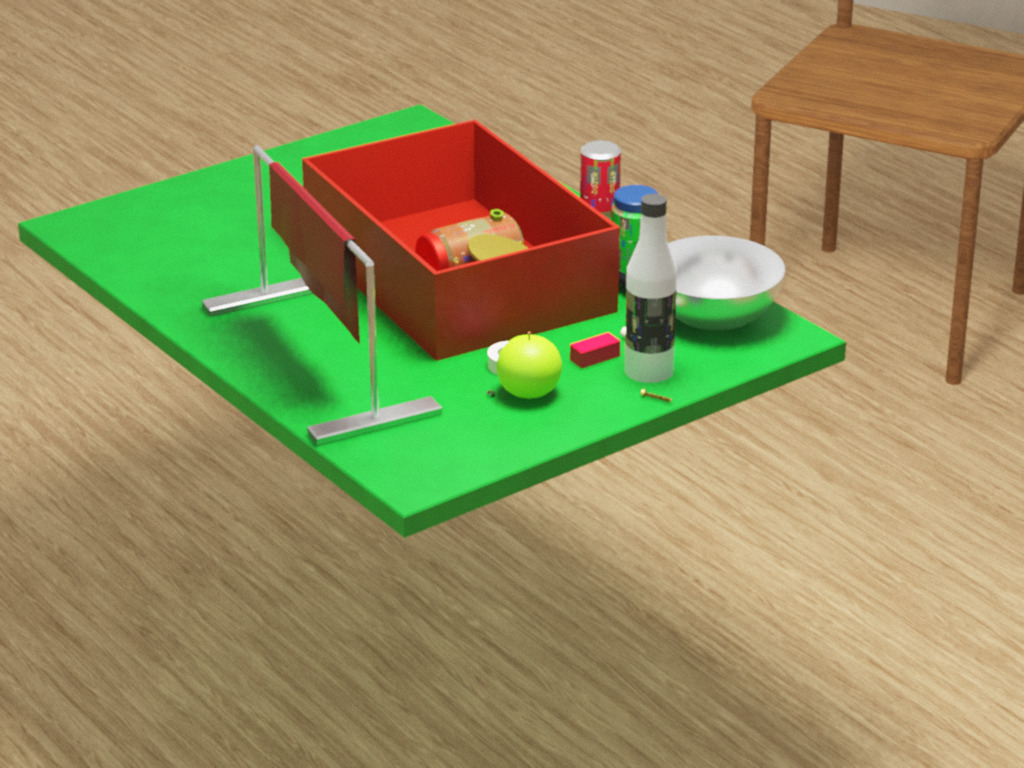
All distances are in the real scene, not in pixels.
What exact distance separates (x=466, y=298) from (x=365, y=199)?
0.38 meters

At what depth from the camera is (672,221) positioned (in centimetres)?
496.1

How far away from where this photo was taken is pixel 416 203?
343.4cm

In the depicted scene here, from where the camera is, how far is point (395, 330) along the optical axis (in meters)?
3.16

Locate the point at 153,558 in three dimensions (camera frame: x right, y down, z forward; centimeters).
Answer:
(-56.0, 27.3, 393.2)

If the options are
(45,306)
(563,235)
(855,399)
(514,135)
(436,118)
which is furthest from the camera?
(514,135)

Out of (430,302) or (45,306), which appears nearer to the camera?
(430,302)

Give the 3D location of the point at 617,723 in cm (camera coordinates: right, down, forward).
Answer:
(14.9, 48.1, 356.6)

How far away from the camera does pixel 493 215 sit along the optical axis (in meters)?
3.24

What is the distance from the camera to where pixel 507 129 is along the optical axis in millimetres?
5346

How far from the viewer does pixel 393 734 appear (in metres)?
3.54

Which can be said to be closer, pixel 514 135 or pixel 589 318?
pixel 589 318

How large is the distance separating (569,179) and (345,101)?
2.046 feet

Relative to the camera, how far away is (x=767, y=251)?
10.477ft

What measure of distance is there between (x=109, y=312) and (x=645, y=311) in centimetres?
187.3

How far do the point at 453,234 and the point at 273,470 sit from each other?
3.440ft

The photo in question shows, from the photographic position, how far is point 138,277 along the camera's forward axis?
10.775ft
